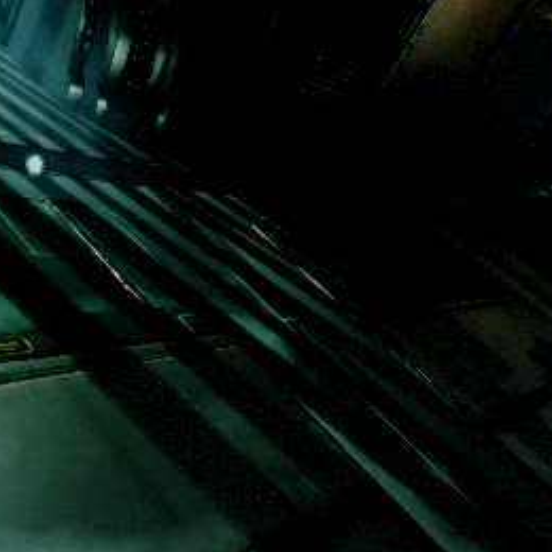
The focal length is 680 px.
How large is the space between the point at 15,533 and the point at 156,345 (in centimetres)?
85

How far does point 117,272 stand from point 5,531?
46.3 inches

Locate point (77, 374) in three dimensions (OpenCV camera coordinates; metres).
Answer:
(-0.51, 0.26, 1.70)

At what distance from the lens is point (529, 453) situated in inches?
111

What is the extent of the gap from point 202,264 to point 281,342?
476 mm

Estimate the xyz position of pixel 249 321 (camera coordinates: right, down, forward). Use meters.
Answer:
(-0.10, 0.18, 2.49)

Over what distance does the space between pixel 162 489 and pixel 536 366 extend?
296cm

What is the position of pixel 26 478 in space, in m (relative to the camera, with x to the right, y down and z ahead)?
(-0.51, 0.42, 1.33)

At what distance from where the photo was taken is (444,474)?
230 cm

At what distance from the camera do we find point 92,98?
3.43 metres

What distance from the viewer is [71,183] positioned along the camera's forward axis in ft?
8.79

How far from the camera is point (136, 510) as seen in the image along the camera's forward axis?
142 cm

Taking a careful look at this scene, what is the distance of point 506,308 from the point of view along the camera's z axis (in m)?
4.67

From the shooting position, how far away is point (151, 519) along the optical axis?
55.9 inches

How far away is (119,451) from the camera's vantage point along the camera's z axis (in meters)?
1.55

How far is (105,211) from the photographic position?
2.63m
